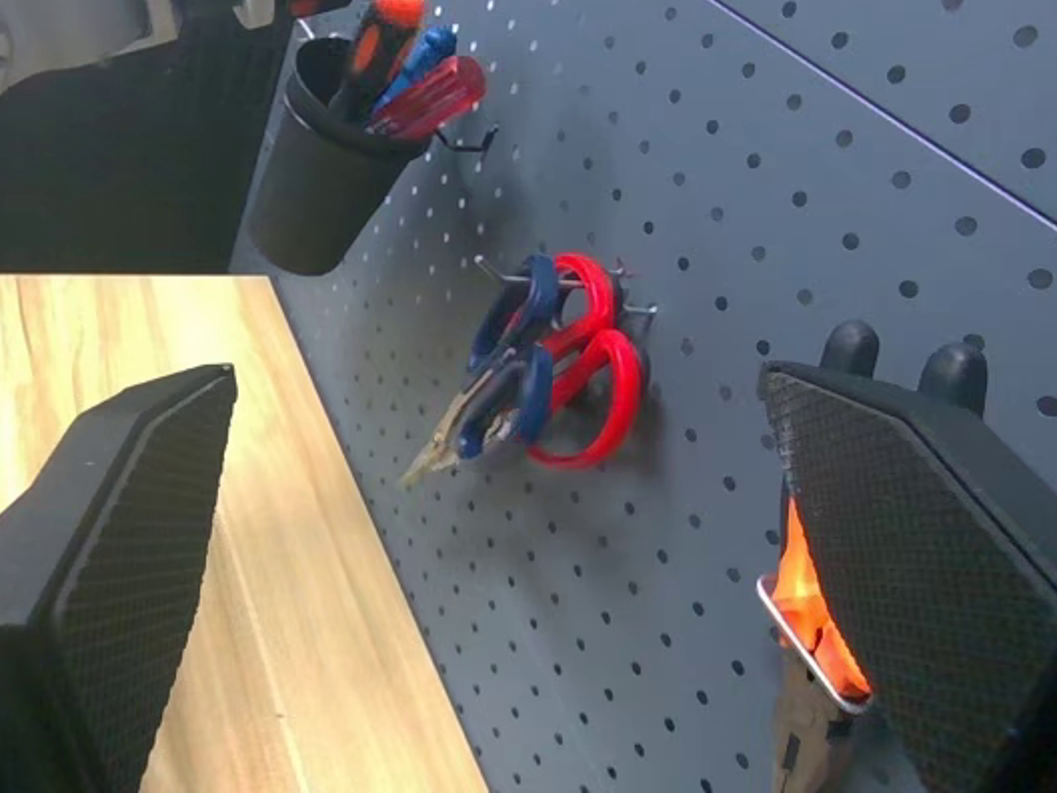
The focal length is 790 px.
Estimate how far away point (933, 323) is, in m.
0.233
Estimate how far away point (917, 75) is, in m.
0.232
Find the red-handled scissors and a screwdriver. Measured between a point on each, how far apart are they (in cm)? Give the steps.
Red-handled scissors: pixel (591, 337), depth ≈ 33.0 cm
Screwdriver: pixel (391, 23), depth ≈ 34.5 cm
Difference in the image plane ≈ 16.1 cm
Depth difference = 34.5 − 33.0 = 1.5 cm
Total distance = √(difference in the image plane² + depth difference²) = √(16.1² + 1.5²) = 16.2 cm
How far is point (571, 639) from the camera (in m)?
0.382
